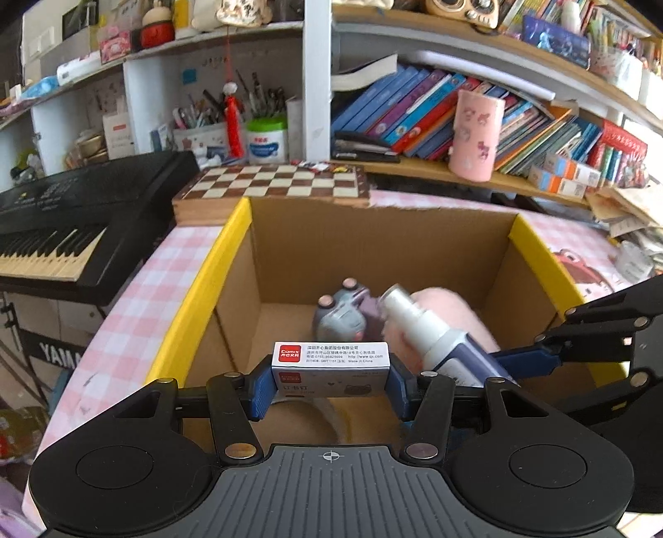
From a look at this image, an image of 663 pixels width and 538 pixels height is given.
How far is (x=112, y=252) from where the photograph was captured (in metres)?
0.341

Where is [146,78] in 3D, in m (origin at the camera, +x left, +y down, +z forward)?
(0.423, -0.468, 0.485)

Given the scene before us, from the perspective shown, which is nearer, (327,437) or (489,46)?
(327,437)

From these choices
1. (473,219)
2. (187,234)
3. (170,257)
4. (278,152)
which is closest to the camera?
(473,219)

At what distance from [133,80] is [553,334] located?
78.2 centimetres

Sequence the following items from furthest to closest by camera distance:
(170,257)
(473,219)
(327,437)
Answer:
1. (170,257)
2. (473,219)
3. (327,437)

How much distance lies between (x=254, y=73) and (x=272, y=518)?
2.542 feet

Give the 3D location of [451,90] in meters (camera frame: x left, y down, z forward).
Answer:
(-0.223, -0.367, 0.468)

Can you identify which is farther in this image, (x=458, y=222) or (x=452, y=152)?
(x=452, y=152)

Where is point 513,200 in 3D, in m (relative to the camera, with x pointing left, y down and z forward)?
(-0.518, -0.244, 0.754)

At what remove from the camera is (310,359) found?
0.129m

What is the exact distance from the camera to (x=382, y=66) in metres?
0.424

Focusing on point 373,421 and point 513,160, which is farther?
point 513,160

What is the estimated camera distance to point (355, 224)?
0.244 meters

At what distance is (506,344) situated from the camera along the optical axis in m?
0.243

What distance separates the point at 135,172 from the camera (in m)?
0.469

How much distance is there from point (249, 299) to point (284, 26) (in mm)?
483

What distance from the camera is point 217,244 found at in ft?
0.583

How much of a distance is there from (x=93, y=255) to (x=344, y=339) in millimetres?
371

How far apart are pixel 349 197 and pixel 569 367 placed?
32.4 centimetres

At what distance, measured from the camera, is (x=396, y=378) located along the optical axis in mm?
115

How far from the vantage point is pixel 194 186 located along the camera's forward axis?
430 millimetres

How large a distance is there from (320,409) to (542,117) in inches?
26.97
